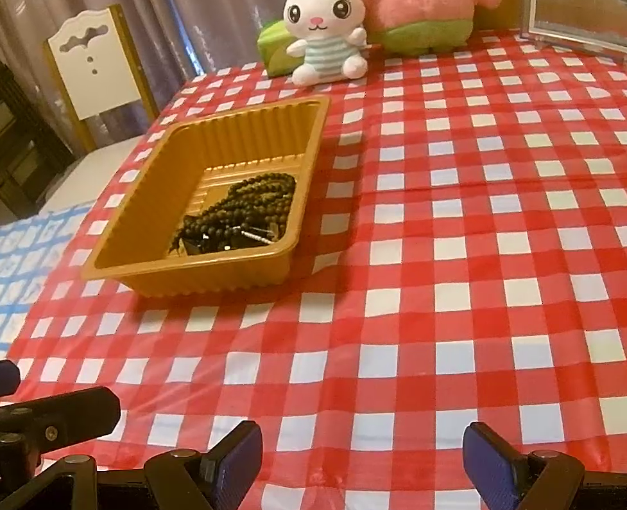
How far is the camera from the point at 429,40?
2.164 ft

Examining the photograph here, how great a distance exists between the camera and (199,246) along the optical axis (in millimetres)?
430

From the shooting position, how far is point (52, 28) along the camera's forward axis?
167.3cm

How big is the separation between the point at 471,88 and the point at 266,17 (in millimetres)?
1237

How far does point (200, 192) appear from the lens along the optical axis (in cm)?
56.6

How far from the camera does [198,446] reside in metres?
0.32

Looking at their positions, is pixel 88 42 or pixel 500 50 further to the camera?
pixel 88 42

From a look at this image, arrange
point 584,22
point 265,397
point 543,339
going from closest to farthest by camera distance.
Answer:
point 543,339
point 265,397
point 584,22

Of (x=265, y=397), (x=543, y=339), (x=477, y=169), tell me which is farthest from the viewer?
(x=477, y=169)

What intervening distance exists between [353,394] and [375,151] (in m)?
0.30

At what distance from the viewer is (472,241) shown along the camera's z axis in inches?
15.19

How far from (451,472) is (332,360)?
0.12 metres

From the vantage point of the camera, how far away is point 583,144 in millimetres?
443

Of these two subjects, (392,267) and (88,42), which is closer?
(392,267)

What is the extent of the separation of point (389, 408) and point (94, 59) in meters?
1.66

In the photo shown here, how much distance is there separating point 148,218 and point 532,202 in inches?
15.10

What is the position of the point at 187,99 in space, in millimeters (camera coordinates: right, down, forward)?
(-226, -279, 807)

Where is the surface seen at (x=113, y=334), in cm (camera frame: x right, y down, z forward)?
(-19.3, 7.1, 42.7)

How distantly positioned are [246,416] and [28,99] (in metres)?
2.35

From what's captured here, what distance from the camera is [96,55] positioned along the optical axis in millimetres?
1469

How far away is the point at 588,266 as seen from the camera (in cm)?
33.1

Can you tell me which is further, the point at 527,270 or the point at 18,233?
the point at 18,233

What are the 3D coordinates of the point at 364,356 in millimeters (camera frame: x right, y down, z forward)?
(36, 72, 334)
